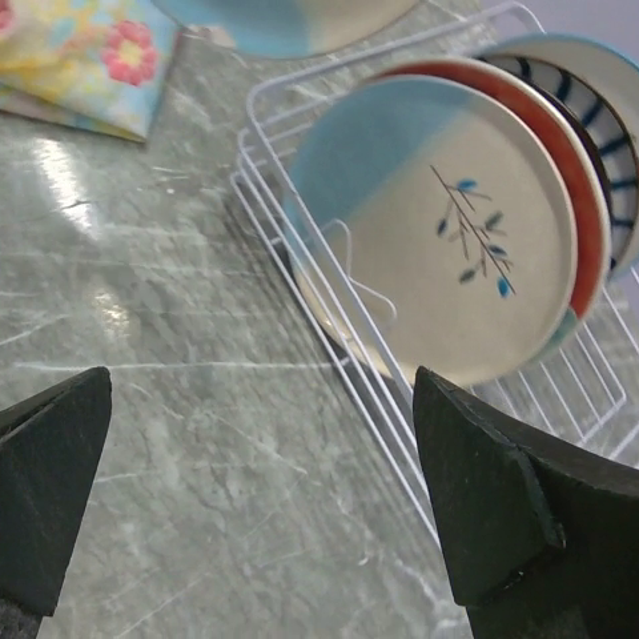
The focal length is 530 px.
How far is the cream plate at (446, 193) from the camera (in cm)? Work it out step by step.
Real size ≈ 19.4 cm
Opposite edges: (371, 84), (532, 359)
Size in pixels = sqrt((532 - 371)^2 + (359 - 84)^2) = 319 px
Depth = focal length * real size / size in pixels = 530 * 19.4 / 319 = 32.2 cm
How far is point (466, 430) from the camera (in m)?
0.10
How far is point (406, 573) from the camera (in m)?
0.42
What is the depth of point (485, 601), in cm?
9.6
